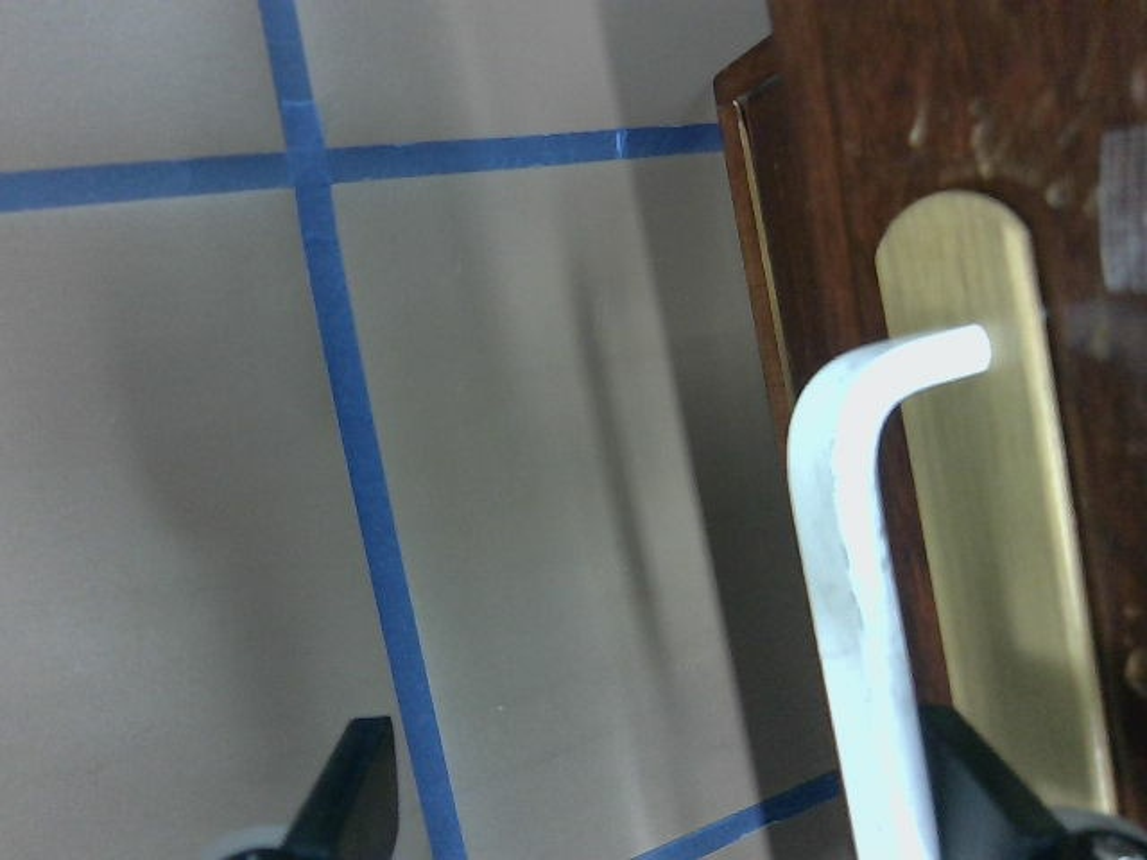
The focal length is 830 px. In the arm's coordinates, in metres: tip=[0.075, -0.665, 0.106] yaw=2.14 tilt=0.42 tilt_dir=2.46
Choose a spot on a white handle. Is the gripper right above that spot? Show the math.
White handle: at (843, 538)
Where the gripper would land: (485, 623)
Offset right in the picture: about 0.017 m
Offset up in the picture: about 0.040 m
Picture right, in the arm's axes = (cos(yaw), sin(yaw)) = (cos(2.14), sin(2.14)) = (-0.539, 0.842)
Picture up, in the arm's axes = (-sin(yaw), cos(yaw)) = (-0.842, -0.539)
Move = offset right * picture right + offset up * picture up = 0.017 * (-0.539, 0.842) + 0.040 * (-0.842, -0.539) = (-0.043, -0.007) m
Target = tip + move = (0.075, -0.665) + (-0.043, -0.007) = (0.032, -0.672) m
Length of the move = sqrt((-0.043)^2 + (-0.007)^2) = 0.044 m
Lined up (within 0.02 m)? 0.044 >= 0.02, so no
